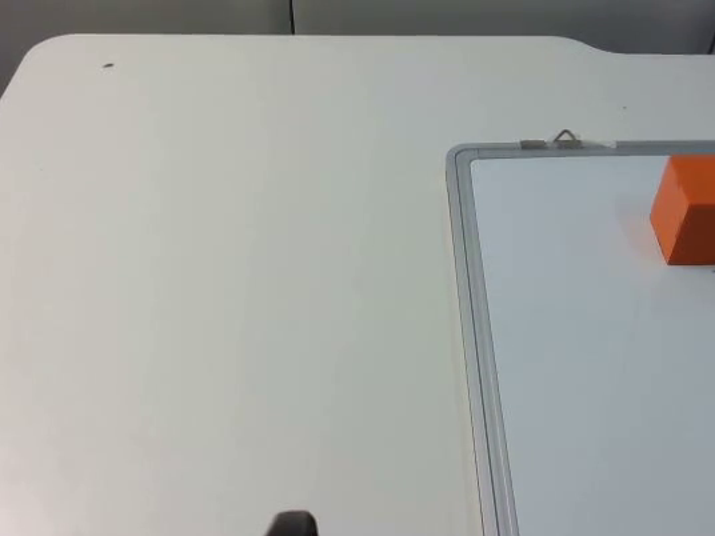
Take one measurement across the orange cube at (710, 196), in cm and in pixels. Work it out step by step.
Physical size ≈ 6.7 cm
Opposite edges: (710, 156), (710, 263)
Size in the image = 263 - 156 = 107 px
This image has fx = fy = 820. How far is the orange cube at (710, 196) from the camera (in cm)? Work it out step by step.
Distance from the camera = focal length · physical size / size in the image = 820 · 6.7 / 107 = 51.3 cm
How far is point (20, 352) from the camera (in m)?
0.50
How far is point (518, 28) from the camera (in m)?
0.79
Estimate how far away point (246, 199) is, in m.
0.60
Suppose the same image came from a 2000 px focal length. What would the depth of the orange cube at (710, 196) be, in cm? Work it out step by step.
Distance from the camera = focal length · physical size / size in the image = 2000 · 6.7 / 107 = 125.2 cm
